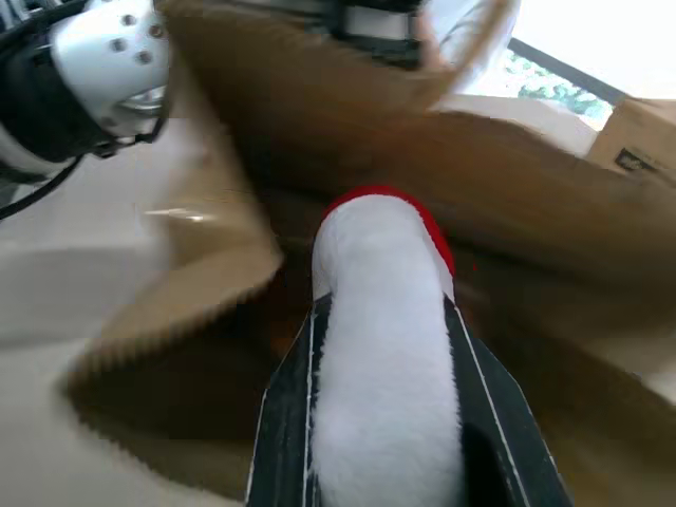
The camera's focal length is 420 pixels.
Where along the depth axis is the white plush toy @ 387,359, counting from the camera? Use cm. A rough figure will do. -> 6 centimetres
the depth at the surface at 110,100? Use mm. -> 200 millimetres
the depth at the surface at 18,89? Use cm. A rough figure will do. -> 19 centimetres
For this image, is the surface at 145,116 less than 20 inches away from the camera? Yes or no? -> Yes
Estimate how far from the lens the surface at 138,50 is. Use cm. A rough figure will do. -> 19 centimetres
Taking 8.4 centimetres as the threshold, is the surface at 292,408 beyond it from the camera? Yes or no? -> No
